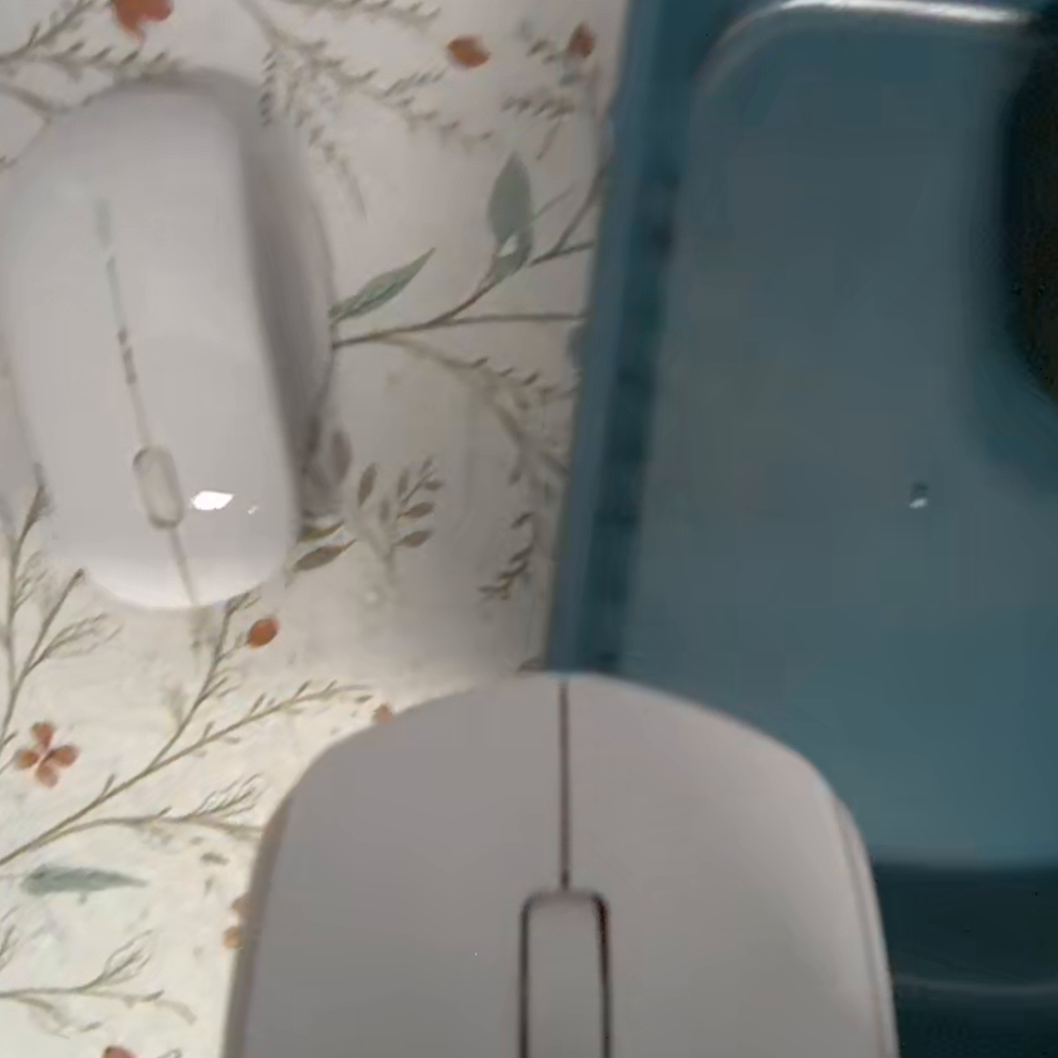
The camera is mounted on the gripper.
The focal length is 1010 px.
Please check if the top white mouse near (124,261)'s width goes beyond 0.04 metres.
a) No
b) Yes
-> b) Yes
